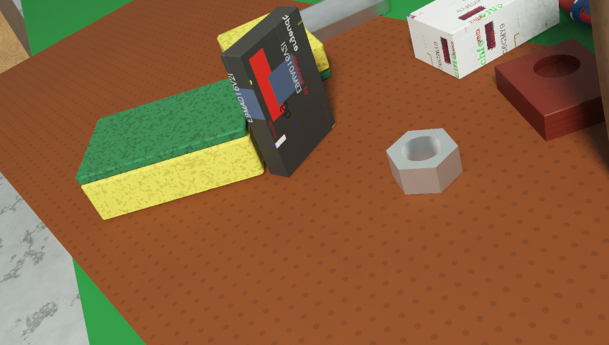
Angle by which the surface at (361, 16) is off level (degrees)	90
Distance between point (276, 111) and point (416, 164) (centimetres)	8.3
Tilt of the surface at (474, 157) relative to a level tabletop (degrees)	0
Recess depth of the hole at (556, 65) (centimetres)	0.6
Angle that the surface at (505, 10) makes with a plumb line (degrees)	1
